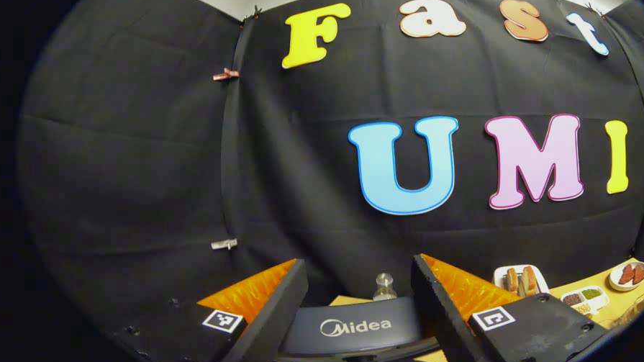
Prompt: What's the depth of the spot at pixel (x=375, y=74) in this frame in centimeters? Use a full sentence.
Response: Seen from the camera, the spot at pixel (x=375, y=74) lies at a depth of 65.5 centimetres.

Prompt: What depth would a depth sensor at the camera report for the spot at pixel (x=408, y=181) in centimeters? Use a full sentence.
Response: The spot at pixel (x=408, y=181) has a depth from the camera of 62.0 centimetres.

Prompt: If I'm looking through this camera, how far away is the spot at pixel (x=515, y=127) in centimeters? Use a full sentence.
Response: The distance between the camera and the spot at pixel (x=515, y=127) comes out to 46.9 centimetres.

